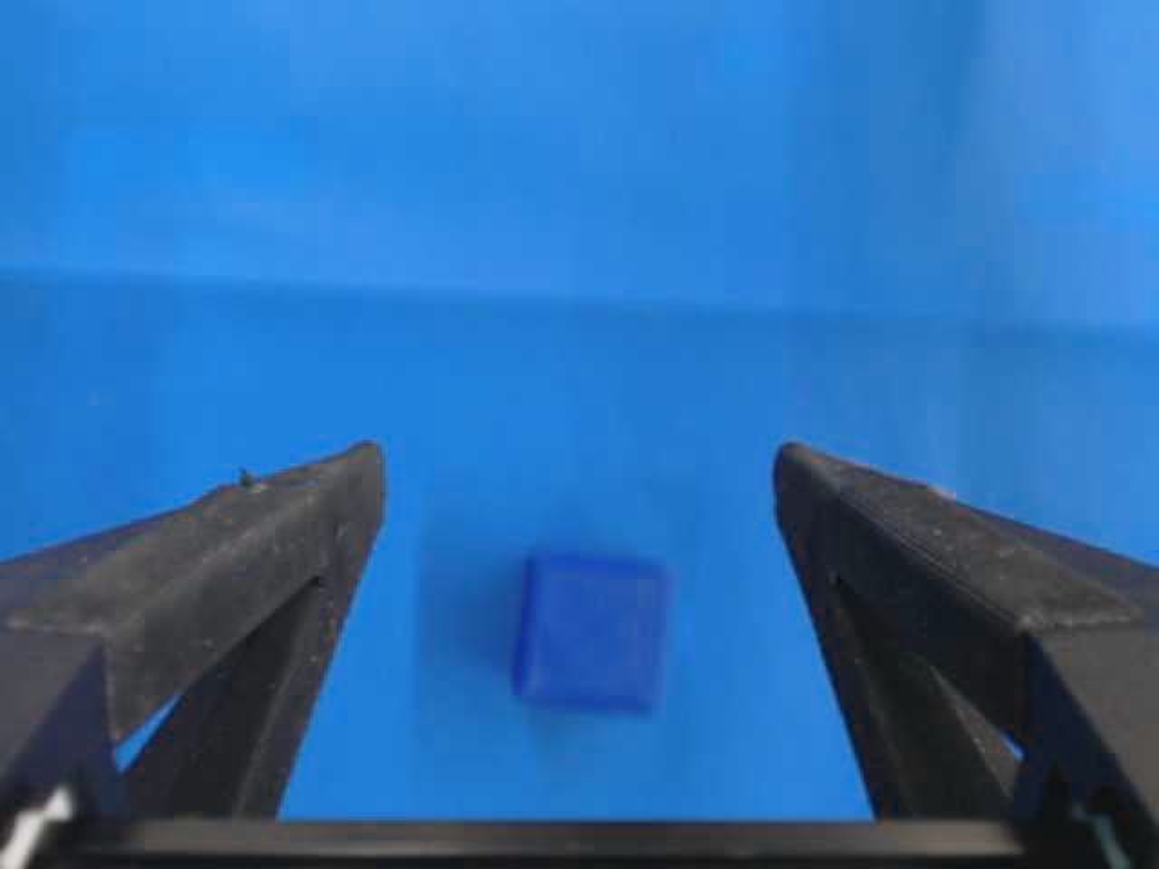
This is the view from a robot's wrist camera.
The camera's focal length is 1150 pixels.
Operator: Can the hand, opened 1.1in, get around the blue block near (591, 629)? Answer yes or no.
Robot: No
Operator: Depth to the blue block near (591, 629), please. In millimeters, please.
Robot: 309mm
